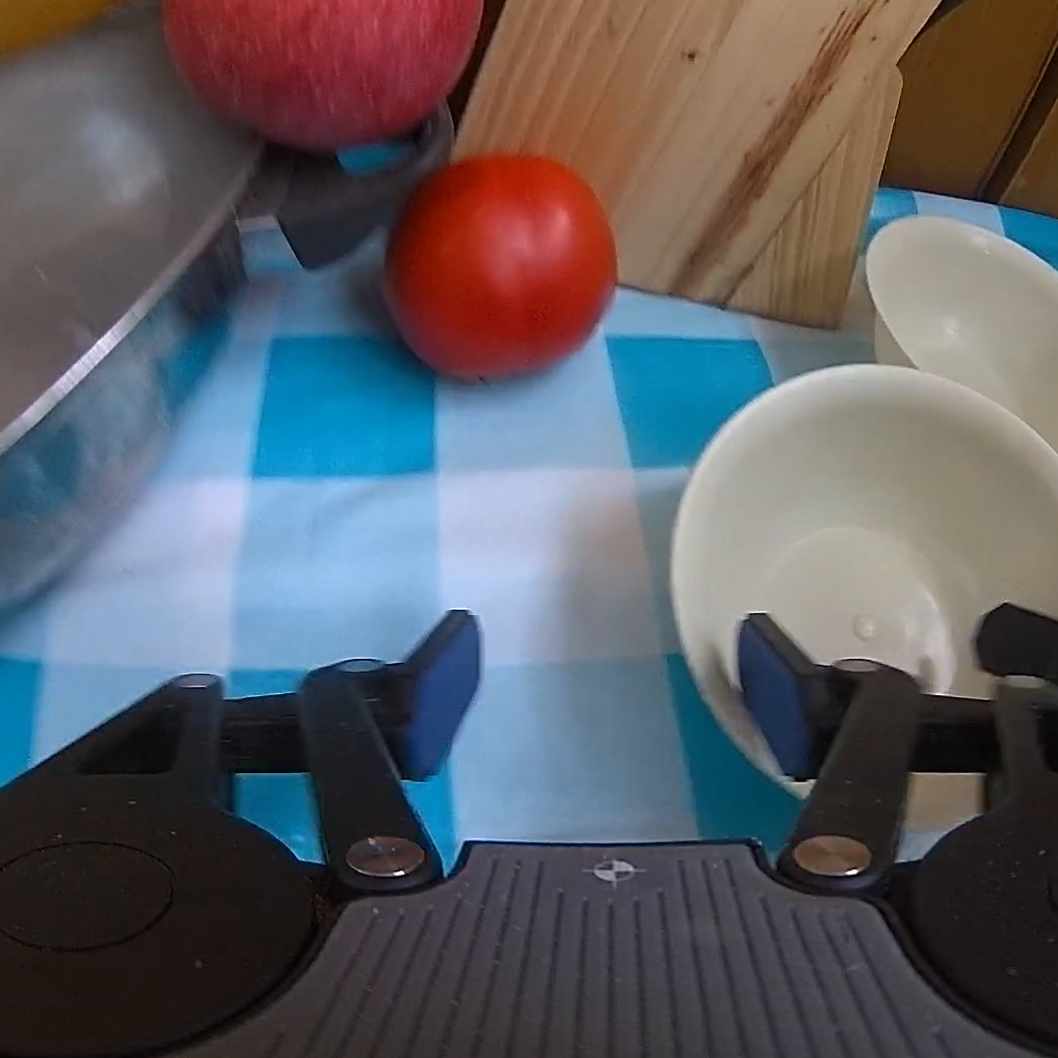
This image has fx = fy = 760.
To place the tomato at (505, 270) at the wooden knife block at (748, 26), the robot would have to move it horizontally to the right in the image.
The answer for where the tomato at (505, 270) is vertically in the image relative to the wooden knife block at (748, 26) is down.
